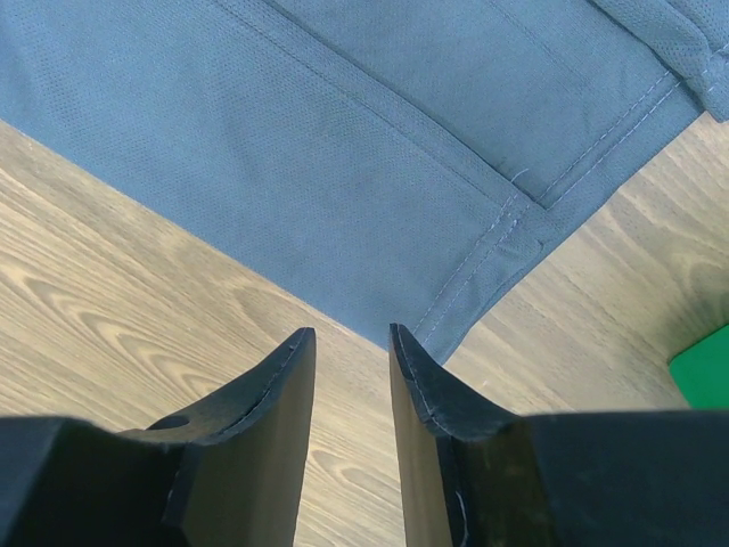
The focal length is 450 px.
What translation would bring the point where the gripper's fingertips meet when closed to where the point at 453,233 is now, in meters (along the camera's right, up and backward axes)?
(0.042, 0.038, -0.041)

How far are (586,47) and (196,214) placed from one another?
0.162m

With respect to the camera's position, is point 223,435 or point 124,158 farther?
point 124,158

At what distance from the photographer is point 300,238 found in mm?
198

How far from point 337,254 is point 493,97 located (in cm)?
8.9

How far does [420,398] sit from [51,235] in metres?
0.205

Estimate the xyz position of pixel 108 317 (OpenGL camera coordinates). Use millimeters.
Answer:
(-134, -21, -231)

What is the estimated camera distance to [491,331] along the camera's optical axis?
0.217 m

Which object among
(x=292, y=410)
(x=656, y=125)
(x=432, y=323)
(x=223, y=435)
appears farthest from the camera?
(x=432, y=323)

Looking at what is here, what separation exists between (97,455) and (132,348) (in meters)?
0.231

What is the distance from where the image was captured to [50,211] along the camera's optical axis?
0.203 meters

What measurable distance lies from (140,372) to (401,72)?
20.7cm

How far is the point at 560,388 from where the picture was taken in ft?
0.759

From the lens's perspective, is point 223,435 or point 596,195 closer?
point 223,435

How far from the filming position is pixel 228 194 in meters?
0.189

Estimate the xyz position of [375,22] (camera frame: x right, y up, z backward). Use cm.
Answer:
(0.3, 8.9, -15.6)

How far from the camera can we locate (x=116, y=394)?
260mm

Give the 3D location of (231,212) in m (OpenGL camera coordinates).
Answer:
(-0.058, 0.028, -0.192)

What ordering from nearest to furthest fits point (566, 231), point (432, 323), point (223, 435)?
point (223, 435), point (566, 231), point (432, 323)

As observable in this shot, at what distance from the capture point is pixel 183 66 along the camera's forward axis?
16.6cm

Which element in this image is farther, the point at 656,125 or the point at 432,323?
the point at 432,323

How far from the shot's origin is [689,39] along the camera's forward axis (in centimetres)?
14.5

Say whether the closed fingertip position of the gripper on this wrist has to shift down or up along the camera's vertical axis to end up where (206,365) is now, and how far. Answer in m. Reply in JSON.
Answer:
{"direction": "down", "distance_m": 0.028}

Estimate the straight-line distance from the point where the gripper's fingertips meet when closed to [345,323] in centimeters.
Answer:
6.6

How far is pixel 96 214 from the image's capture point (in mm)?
202

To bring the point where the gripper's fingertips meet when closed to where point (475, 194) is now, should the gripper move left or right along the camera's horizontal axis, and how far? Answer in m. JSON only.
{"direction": "right", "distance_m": 0.049}

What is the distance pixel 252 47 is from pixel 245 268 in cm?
9.4
